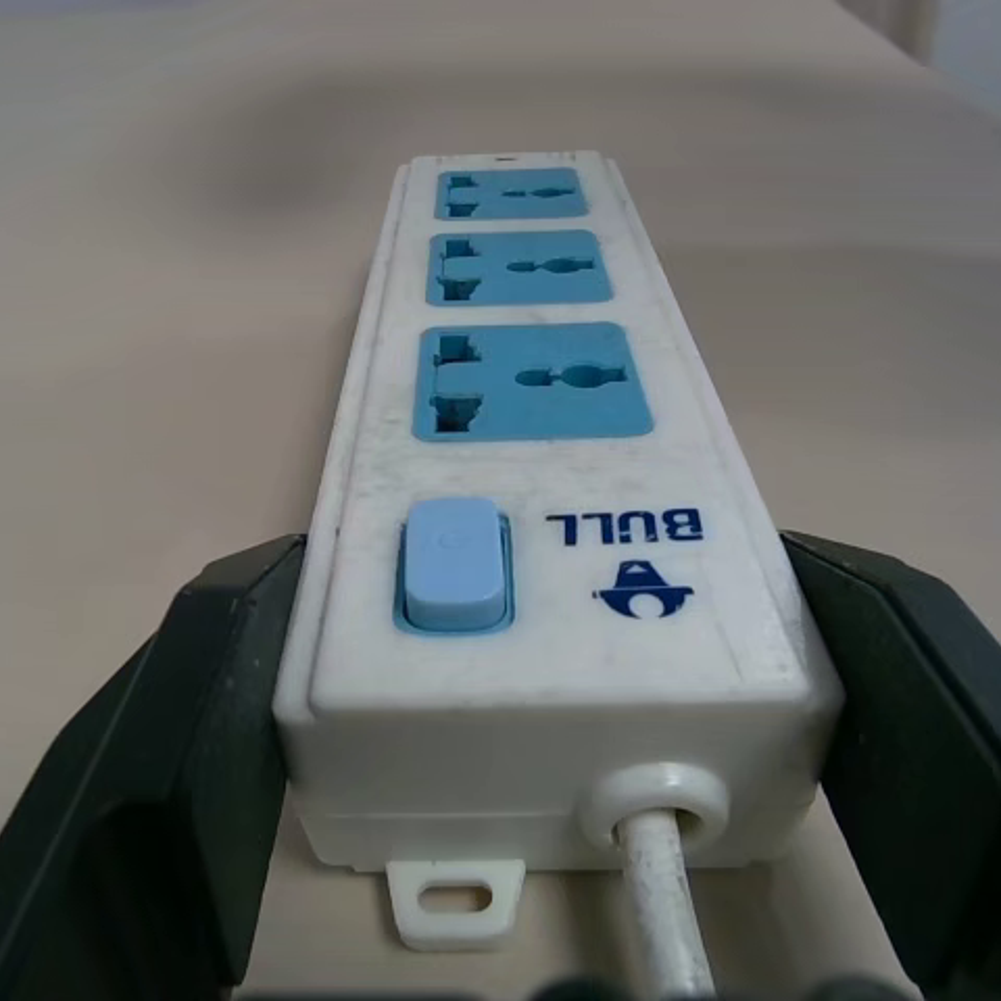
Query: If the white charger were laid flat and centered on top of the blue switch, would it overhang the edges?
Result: yes
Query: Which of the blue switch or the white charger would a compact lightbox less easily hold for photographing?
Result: the white charger
